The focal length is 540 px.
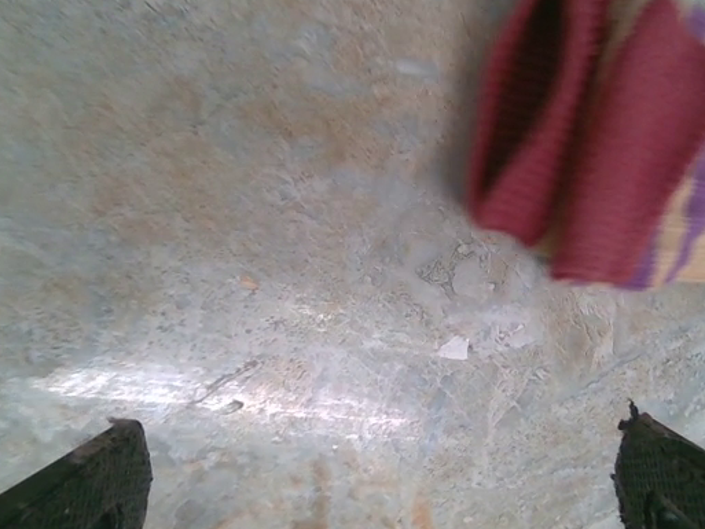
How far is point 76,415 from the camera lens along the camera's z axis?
0.137 meters

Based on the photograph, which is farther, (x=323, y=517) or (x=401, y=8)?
(x=323, y=517)

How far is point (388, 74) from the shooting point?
5.63 inches

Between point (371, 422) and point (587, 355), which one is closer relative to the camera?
point (371, 422)

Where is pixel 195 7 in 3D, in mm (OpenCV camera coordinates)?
(-36, -59, 123)

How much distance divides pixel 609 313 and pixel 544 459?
0.199 feet

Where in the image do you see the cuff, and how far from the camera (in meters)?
[598,136], 0.142 meters

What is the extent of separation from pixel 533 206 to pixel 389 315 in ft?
0.173

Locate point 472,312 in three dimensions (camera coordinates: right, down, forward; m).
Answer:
(0.039, 0.015, 0.172)

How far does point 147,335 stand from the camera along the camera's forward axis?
0.138 meters

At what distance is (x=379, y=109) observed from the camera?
0.474 feet

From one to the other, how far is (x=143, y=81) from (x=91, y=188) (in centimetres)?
2.7

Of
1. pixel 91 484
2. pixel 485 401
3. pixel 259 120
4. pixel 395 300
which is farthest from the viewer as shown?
pixel 485 401

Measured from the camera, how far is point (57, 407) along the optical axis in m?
0.135

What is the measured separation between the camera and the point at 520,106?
14.6 cm

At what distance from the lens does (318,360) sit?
0.157 m

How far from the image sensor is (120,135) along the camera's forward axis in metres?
0.125
